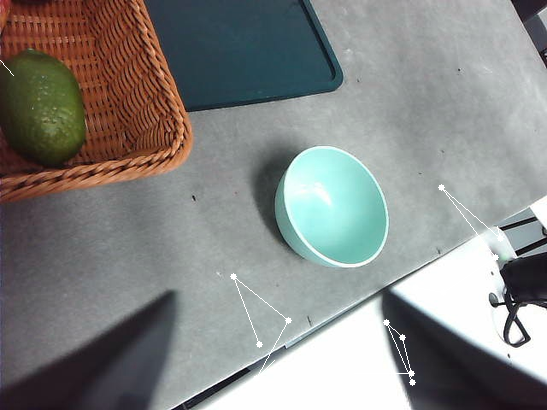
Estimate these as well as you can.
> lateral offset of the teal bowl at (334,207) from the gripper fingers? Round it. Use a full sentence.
With respect to the gripper tips, the lateral displacement of the teal bowl at (334,207) is 6 cm right.
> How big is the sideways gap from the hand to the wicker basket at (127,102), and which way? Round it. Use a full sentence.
I need to move sideways to line up with the wicker basket at (127,102), and the move is 13 cm left.
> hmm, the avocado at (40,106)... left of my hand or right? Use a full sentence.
In this image, the avocado at (40,106) sits on the gripper's left.
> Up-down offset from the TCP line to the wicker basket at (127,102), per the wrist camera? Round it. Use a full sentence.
In the gripper frame, the vertical correction needed to align with the wicker basket at (127,102) is 4 cm up.
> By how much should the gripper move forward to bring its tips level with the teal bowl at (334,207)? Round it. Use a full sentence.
Only counting the approach direction, the teal bowl at (334,207) is forward of the fingertip plane by 29 cm.
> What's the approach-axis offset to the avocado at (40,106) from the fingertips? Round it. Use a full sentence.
Only counting the approach direction, the avocado at (40,106) is forward of the fingertip plane by 15 cm.
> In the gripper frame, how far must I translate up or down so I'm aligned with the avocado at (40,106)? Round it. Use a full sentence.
For the arm to point straight at the avocado at (40,106), its up/down shift in the gripper's own frame is 4 cm up.
